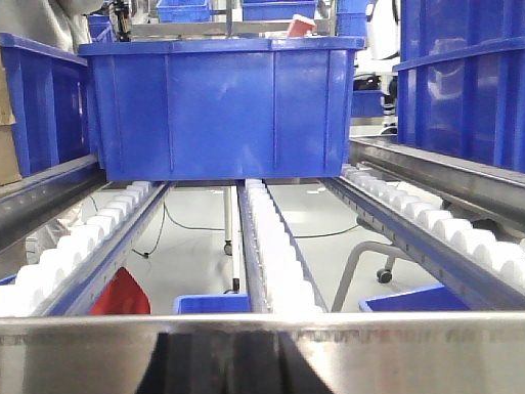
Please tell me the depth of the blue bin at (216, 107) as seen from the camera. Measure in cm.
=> About 67.6 cm.
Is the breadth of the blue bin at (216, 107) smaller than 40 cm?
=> Yep.
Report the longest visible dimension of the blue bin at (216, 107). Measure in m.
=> About 0.338 m.
